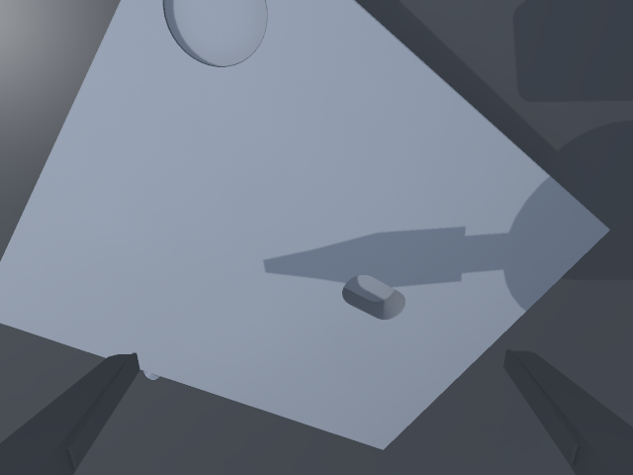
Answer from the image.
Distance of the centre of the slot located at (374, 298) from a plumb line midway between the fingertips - 50 mm
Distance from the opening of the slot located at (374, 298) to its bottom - 15 mm
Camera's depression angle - 61°
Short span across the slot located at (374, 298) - 17 mm
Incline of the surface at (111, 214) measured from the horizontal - 0°
